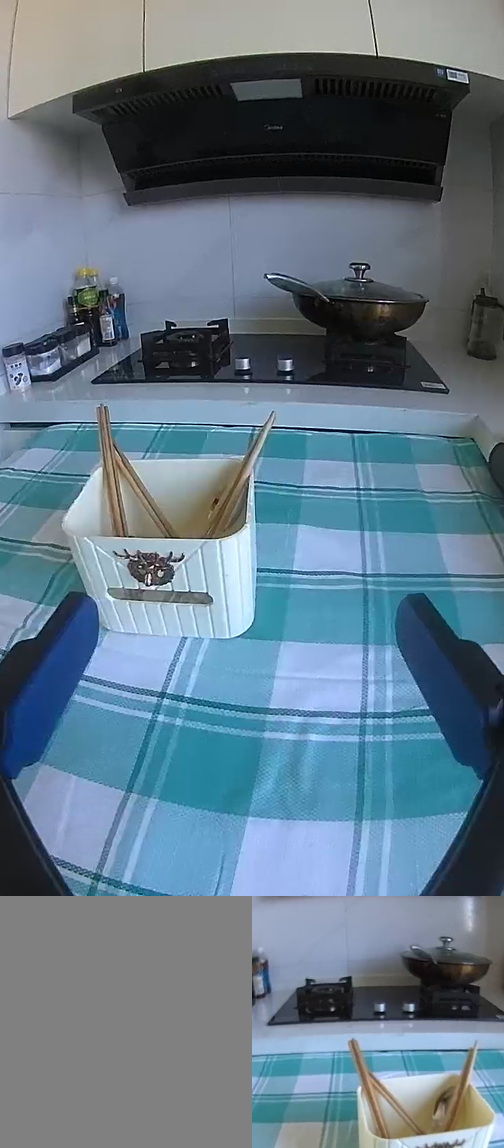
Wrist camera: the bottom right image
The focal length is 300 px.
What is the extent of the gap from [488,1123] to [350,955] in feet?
3.400

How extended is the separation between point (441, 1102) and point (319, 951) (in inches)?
38.78

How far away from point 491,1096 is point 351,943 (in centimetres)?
88.9

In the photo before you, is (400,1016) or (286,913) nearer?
(400,1016)

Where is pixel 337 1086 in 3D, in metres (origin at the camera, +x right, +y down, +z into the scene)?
(-0.086, 0.138, 0.617)

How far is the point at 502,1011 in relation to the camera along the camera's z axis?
0.928 meters

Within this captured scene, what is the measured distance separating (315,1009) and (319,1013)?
42mm

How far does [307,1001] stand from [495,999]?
71.2cm

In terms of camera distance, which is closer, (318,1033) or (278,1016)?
(318,1033)

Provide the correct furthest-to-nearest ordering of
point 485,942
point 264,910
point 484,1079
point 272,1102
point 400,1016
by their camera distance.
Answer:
1. point 485,942
2. point 264,910
3. point 400,1016
4. point 484,1079
5. point 272,1102

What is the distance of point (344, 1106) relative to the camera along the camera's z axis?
0.549m

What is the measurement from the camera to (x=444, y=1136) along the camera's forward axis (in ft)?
0.986

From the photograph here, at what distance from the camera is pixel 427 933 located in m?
1.241

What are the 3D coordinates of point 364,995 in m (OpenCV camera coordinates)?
(-0.050, -0.098, 1.094)

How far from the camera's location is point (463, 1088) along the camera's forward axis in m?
0.396

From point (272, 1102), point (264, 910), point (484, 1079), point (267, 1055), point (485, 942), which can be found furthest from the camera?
point (485, 942)

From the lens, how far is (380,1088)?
400 millimetres

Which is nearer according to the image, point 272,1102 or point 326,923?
point 272,1102

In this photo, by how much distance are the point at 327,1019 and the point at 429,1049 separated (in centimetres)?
30.3

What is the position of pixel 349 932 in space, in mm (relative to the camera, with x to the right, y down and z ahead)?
(-114, -383, 1222)

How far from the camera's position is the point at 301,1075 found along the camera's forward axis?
661 millimetres

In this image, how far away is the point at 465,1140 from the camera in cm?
30.8

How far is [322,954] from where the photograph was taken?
1.239 metres
